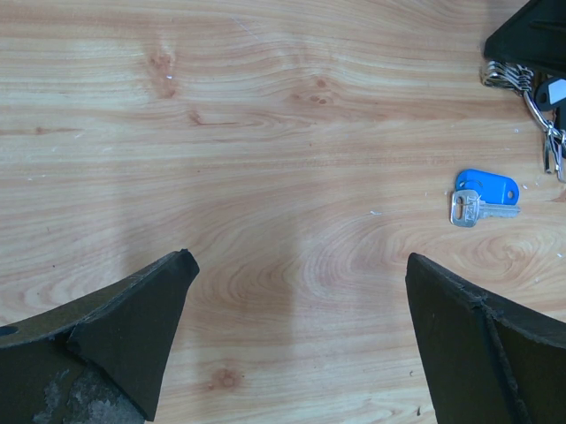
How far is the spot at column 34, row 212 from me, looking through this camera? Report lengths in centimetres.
19.0 centimetres
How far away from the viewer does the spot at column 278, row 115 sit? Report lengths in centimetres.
22.4 centimetres
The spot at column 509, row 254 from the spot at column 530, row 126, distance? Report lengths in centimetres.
9.4 centimetres
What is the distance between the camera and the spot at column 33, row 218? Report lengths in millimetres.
190 millimetres
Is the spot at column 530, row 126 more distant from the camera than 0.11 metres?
yes
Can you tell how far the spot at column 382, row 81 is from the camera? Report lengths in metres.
0.242 metres
